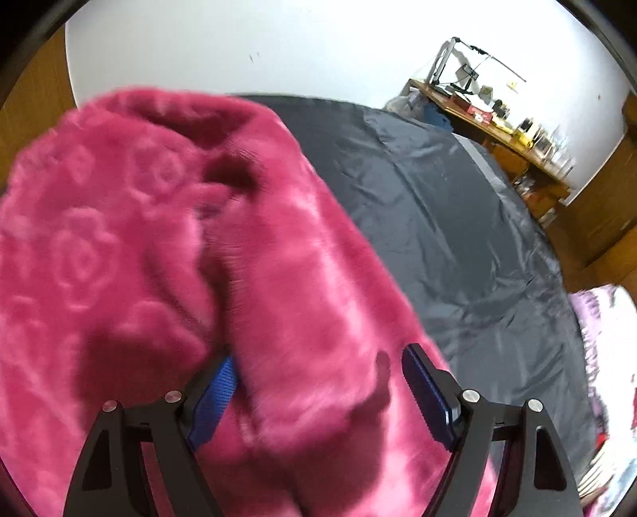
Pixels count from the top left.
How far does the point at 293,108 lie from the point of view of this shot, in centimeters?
26.6 centimeters
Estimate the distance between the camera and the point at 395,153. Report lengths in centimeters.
24.6 centimeters
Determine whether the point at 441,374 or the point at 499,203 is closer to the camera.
the point at 441,374
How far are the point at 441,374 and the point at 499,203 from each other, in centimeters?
30.5 centimeters
